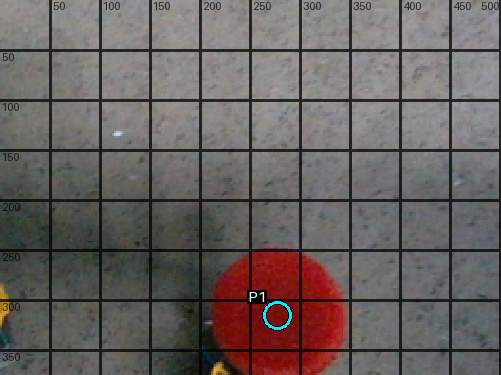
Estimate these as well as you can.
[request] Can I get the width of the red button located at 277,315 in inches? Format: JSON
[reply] {"estimate_in": 1.4}
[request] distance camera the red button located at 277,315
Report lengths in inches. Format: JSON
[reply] {"estimate_in": 6.7}
